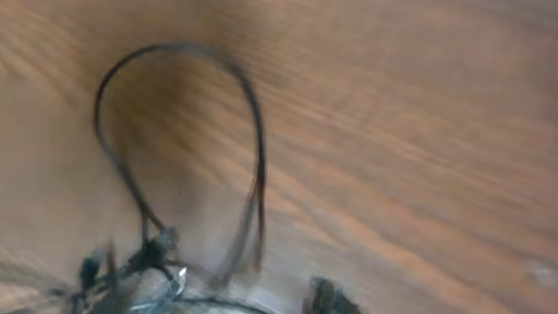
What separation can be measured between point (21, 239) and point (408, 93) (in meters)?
0.349

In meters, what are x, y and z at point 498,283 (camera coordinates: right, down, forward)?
(0.135, 0.079, 0.320)

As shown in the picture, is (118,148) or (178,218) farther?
(118,148)

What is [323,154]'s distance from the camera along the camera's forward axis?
36.3 centimetres

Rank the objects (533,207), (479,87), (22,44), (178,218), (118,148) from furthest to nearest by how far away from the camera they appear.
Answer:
(22,44) > (118,148) > (178,218) > (479,87) > (533,207)

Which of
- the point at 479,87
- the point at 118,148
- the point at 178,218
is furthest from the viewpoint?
the point at 118,148

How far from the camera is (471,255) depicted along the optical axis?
327 mm

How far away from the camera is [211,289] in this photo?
356 millimetres

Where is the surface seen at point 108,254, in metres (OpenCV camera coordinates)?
(-0.142, 0.081, 0.382)

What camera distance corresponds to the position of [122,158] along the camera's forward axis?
0.399 meters

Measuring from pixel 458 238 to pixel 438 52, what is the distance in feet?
0.432

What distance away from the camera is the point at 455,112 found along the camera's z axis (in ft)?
1.149

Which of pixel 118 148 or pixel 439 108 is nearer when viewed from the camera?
pixel 439 108

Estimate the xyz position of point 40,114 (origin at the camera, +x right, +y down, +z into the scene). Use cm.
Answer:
(-22.8, -4.1, 43.0)

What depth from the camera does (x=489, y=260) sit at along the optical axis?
0.324 meters

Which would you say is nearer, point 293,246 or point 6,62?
point 293,246

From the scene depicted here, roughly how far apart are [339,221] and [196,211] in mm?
110

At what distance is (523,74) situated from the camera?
1.137 ft

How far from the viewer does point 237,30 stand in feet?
1.322

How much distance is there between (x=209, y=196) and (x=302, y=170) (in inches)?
2.96

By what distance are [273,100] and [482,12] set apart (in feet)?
0.525

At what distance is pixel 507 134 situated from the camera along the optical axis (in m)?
0.340

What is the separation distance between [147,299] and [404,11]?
296 millimetres
